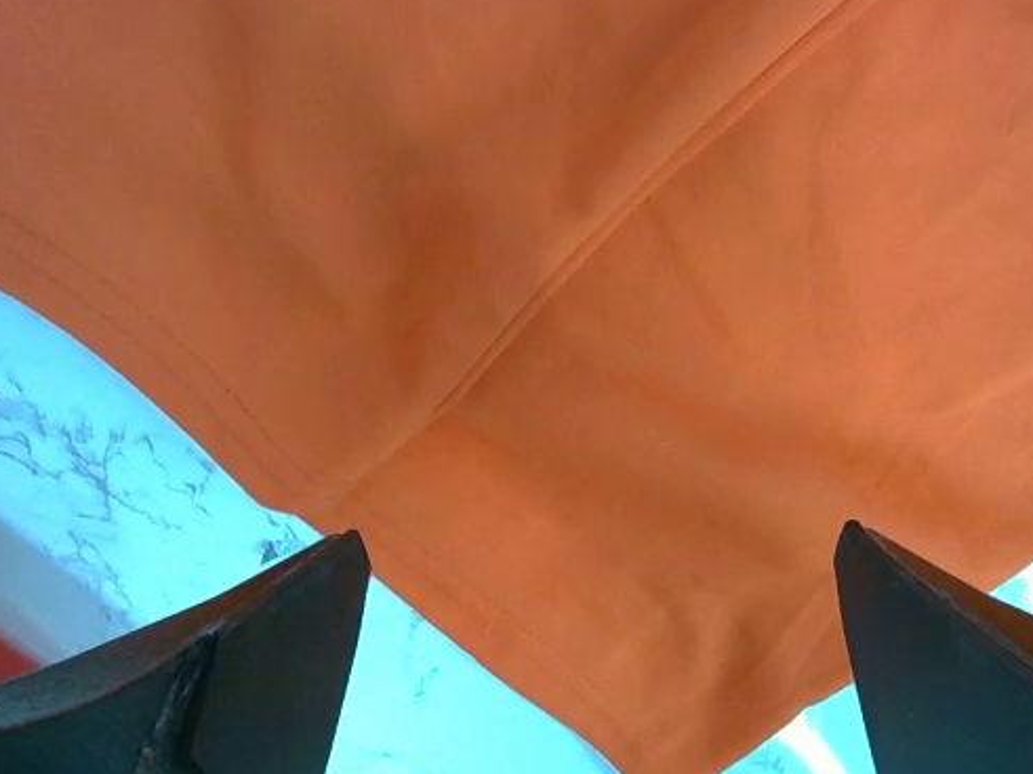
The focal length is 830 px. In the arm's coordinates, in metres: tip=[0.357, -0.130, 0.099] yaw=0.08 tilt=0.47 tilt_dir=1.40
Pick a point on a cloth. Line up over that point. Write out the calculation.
Cloth: at (585, 270)
Going straight down, the gripper lands at: (560, 379)
Gap right in the image ≈ 0.007 m
Gap up in the image ≈ 0.031 m
Image right, in the arm's axes = (cos(yaw), sin(yaw)) = (cos(0.08), sin(0.08)) = (0.997, 0.080)
Image up, in the arm's axes = (-sin(yaw), cos(yaw)) = (-0.080, 0.997)
Move = gap right × image right + gap up × image up = 0.007 × (0.997, 0.080) + 0.031 × (-0.080, 0.997) = (0.004, 0.031) m
Goal = tip + move = (0.357, -0.130) + (0.004, 0.031) = (0.361, -0.099) m
Distance to move = √(0.004² + 0.031²) = 0.031 m
Lined up before moving (within 0.02 m)? 0.031 ≥ 0.02, so no
